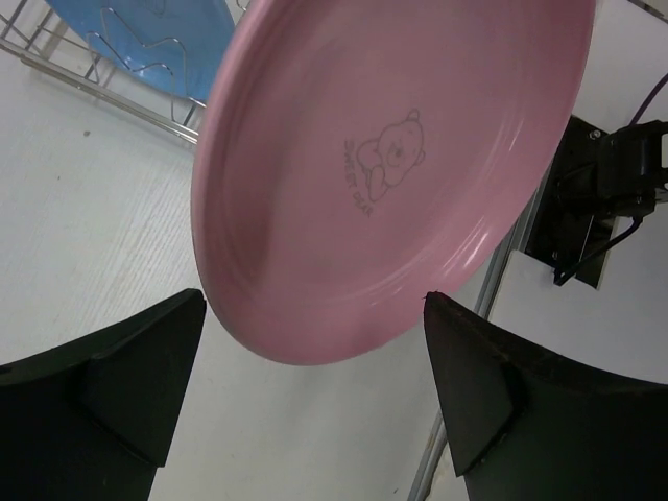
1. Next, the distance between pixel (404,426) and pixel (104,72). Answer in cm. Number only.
50.8
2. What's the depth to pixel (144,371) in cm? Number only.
10.5
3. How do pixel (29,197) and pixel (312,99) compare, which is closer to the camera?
pixel (312,99)
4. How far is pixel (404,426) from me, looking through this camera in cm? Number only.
46.4
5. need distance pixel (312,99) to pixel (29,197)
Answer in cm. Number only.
39.7
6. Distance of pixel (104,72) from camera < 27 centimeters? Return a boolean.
false
